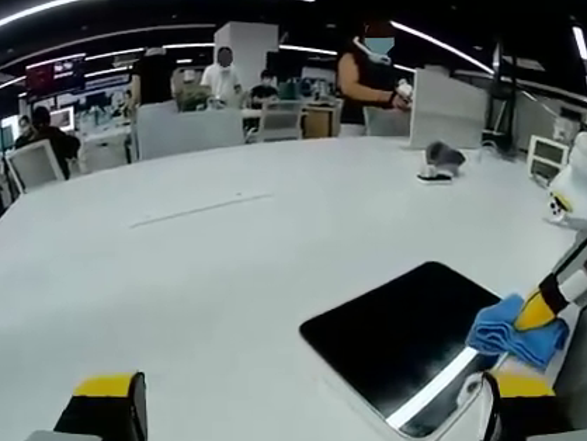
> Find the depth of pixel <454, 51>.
4616 millimeters
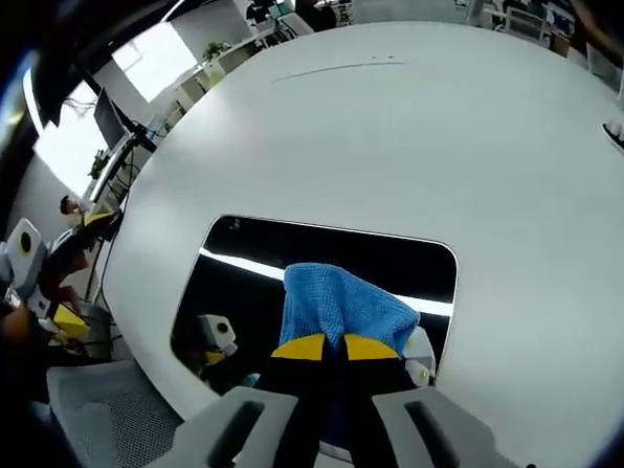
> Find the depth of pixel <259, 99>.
382 millimeters
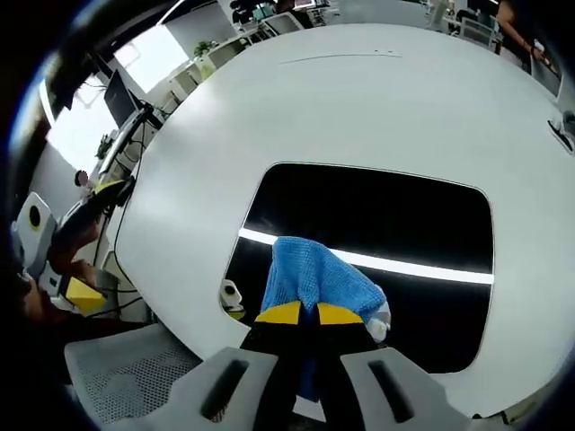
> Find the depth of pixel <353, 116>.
203 millimeters
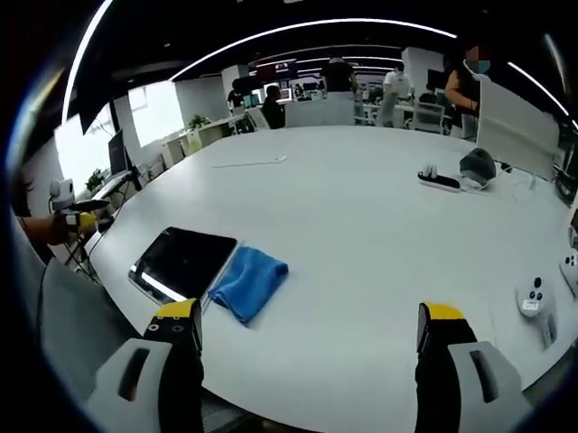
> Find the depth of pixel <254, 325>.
187 millimeters
